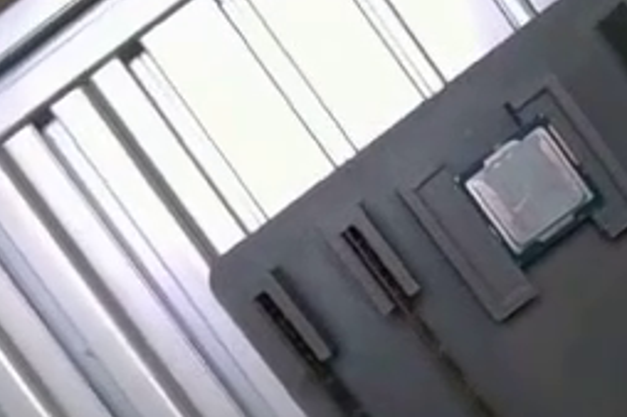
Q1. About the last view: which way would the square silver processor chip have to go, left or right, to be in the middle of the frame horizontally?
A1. left

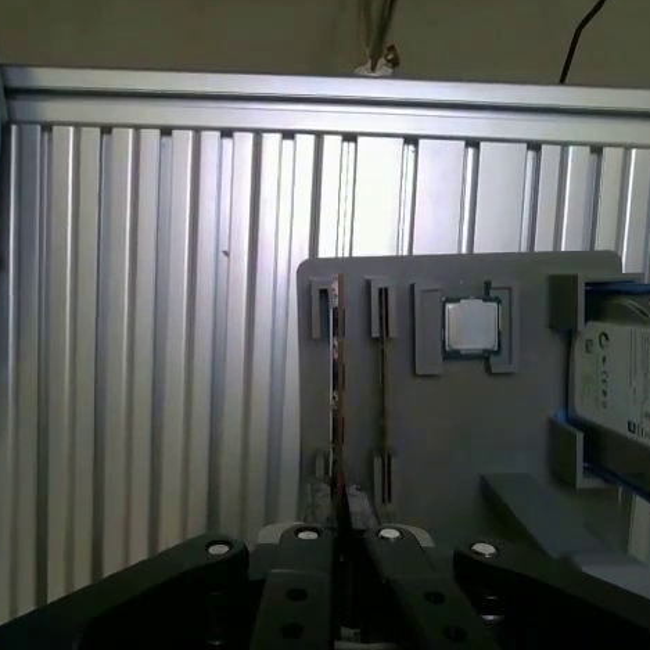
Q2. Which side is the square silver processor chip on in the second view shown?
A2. right

